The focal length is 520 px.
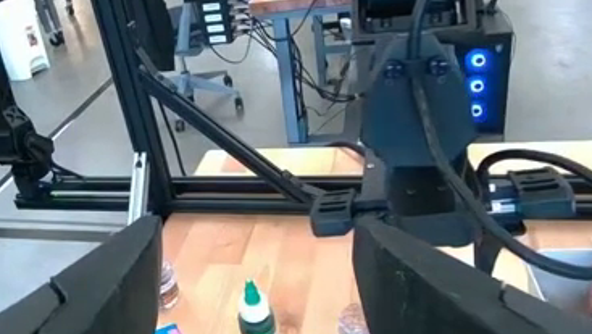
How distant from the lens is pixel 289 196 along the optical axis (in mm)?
751

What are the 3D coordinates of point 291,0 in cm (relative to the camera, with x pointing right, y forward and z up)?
(-2.3, 187.6, 59.5)

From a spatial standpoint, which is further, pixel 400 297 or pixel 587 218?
pixel 587 218

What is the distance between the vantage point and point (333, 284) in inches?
25.10

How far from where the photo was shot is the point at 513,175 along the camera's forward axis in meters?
0.417

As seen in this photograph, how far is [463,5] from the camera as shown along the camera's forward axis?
353mm

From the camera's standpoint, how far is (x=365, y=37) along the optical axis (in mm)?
350

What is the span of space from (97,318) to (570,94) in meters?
3.095

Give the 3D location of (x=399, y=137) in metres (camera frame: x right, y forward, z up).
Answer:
(0.058, 0.316, 0.017)

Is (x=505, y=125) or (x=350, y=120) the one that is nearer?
(x=350, y=120)

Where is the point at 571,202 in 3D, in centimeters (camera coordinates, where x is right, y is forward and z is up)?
(18.2, 38.3, -2.3)

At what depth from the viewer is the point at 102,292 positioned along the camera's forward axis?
6.9 centimetres

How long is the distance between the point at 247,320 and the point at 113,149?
2505 millimetres

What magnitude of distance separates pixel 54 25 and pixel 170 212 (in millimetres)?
4405

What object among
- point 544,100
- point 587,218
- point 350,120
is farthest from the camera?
point 544,100

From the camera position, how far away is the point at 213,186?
2.690 feet

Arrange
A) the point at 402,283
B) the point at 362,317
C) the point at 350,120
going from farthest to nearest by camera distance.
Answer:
the point at 350,120 > the point at 362,317 > the point at 402,283

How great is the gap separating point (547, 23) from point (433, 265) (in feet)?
13.421

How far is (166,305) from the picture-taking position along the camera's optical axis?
0.625 m

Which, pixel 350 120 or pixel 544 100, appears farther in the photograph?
pixel 544 100

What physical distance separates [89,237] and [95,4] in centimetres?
171.8

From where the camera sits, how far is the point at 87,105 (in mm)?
3368

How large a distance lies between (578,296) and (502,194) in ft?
0.685
